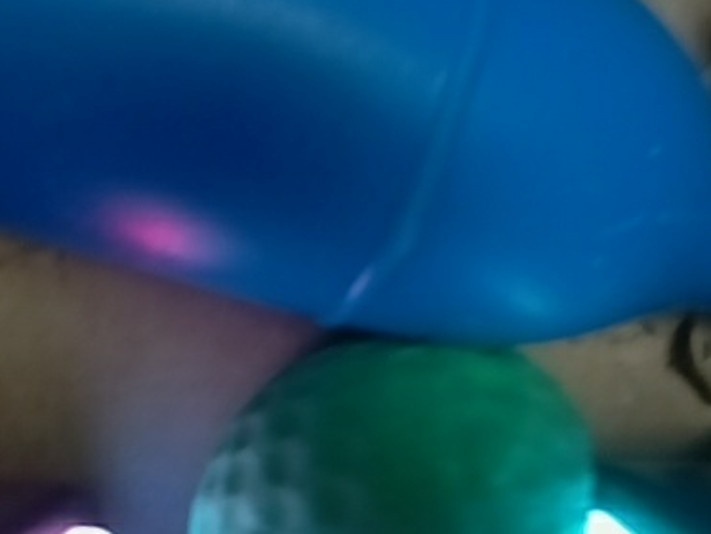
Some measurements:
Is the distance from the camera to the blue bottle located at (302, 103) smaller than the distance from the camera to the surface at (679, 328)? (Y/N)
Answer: Y
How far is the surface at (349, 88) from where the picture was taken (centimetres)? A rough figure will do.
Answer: It's 5 centimetres away.
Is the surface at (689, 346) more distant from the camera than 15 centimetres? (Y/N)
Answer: N
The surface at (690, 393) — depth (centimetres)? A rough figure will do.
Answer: Looks like 8 centimetres.
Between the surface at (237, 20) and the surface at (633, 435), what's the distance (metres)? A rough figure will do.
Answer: Approximately 0.07 metres.
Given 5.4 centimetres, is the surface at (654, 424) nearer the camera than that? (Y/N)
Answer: N
